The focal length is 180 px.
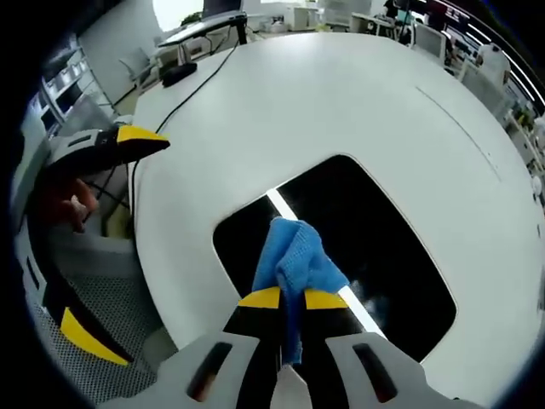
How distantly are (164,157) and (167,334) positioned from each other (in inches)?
8.57

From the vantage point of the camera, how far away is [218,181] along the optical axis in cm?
17.7

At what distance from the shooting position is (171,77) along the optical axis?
29.3 centimetres

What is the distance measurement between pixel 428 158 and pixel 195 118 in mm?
340

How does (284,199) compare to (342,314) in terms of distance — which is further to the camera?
(284,199)

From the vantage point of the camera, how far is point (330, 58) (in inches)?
11.68

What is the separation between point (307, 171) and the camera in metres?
0.170

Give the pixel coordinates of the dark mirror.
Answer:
(388, 246)

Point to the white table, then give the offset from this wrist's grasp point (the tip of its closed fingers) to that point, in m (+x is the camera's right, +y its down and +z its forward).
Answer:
[324,94], offset (0.050, -0.227, 0.100)

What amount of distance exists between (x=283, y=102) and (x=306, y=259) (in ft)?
0.700

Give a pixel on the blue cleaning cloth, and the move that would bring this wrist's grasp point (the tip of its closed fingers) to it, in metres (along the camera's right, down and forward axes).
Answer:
(294, 257), offset (-0.005, -0.025, -0.023)

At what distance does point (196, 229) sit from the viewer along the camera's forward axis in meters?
0.158

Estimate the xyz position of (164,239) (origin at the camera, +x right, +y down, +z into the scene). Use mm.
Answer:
(-123, 33, 156)

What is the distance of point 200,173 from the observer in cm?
18.3

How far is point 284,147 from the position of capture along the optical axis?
0.187 metres

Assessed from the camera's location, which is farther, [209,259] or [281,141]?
[281,141]

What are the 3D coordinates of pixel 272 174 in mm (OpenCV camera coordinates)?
(-11, -33, 175)

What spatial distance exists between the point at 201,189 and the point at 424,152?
0.930 feet

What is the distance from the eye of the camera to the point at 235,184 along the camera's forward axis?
174mm

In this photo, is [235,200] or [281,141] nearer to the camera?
[235,200]
